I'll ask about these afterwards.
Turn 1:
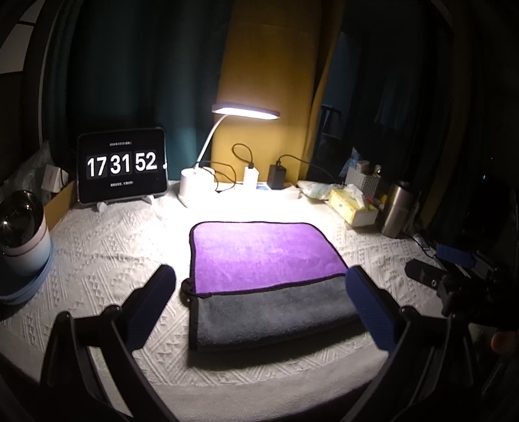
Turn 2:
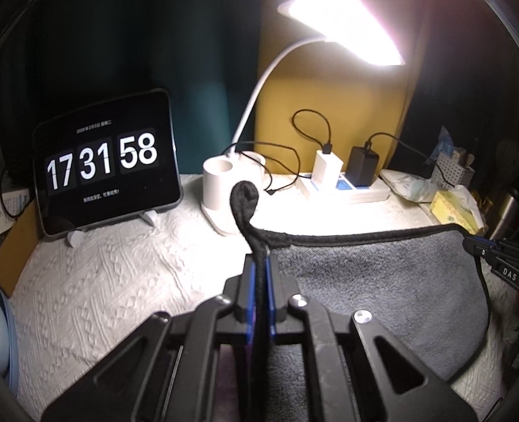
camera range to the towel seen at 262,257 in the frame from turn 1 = 378 millimeters
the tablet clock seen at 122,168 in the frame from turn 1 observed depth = 428 millimeters
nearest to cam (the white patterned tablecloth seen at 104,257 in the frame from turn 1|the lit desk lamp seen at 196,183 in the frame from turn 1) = the white patterned tablecloth
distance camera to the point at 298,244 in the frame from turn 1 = 434 millimeters
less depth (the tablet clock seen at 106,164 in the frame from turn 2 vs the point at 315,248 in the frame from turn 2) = the point at 315,248 in the frame from turn 2
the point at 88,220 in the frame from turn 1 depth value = 350 millimeters
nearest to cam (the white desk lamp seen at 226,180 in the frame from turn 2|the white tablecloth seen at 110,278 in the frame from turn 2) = the white tablecloth
